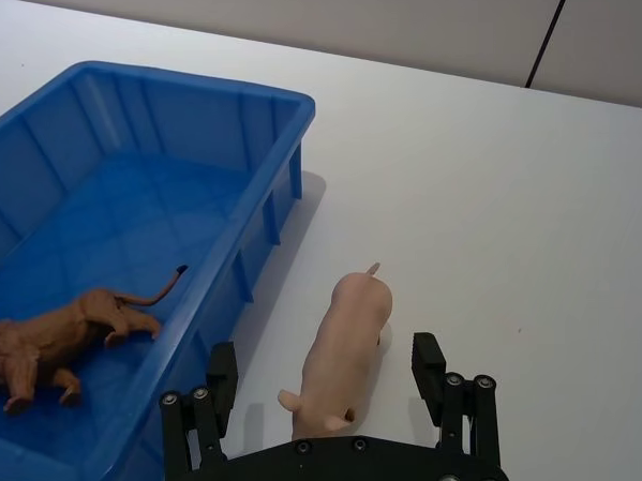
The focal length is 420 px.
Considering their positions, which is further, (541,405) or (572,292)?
(572,292)

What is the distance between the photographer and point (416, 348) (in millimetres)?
169

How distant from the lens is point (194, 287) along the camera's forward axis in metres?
0.17

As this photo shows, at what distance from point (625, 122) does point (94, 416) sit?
0.46 metres

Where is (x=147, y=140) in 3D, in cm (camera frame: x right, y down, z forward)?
(-13.4, -7.7, 32.3)

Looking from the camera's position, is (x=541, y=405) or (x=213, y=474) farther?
(x=541, y=405)

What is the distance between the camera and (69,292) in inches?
9.71

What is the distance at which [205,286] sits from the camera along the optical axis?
0.560 feet

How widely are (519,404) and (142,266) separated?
0.23m

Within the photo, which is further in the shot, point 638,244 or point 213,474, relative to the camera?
point 638,244

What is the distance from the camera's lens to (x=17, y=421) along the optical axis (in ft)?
0.65

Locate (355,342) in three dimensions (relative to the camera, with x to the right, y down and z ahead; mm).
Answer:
(15, 45, 185)

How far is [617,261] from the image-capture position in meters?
0.27

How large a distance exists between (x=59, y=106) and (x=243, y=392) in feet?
0.73

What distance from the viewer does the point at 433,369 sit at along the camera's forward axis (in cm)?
15.8

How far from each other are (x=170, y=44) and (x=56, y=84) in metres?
0.22

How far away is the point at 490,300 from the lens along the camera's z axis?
0.25 metres
